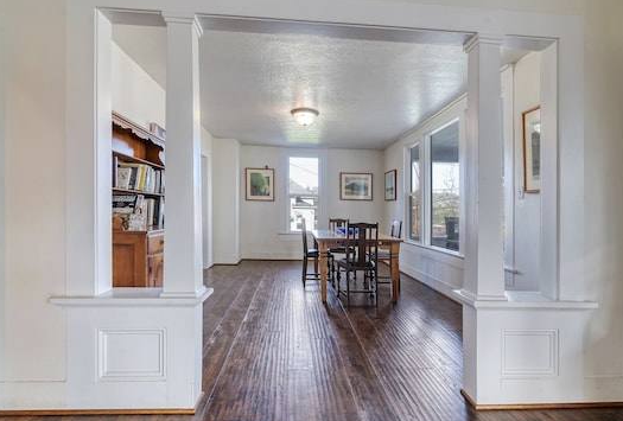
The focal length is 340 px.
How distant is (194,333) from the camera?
6.06ft

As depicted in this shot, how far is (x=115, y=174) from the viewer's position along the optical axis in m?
2.94

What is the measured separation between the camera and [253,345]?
110 inches

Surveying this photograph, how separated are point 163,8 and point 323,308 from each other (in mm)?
3132

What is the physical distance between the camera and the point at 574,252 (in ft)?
6.23

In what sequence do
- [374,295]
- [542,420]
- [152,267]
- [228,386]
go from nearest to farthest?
[542,420] → [228,386] → [152,267] → [374,295]

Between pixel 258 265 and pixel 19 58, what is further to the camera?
pixel 258 265

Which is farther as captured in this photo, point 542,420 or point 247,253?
point 247,253

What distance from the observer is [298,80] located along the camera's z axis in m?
3.48

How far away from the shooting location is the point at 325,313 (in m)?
3.69

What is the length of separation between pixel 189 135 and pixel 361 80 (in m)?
2.19

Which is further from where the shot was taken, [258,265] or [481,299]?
[258,265]

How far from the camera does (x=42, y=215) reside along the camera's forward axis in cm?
184

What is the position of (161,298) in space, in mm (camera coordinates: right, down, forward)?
(-763, 448, 1821)

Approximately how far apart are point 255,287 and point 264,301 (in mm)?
809

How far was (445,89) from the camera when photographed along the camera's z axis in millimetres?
3696

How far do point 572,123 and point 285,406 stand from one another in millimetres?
2260

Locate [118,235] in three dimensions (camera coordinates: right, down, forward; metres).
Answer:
(-1.54, 0.19, 2.84)

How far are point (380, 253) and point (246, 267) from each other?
98.7 inches

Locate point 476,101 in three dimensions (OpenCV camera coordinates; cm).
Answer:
(94, -62, 189)

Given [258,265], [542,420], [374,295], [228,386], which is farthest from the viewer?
[258,265]

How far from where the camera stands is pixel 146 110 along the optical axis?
3.58 meters

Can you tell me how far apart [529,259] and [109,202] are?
126 inches
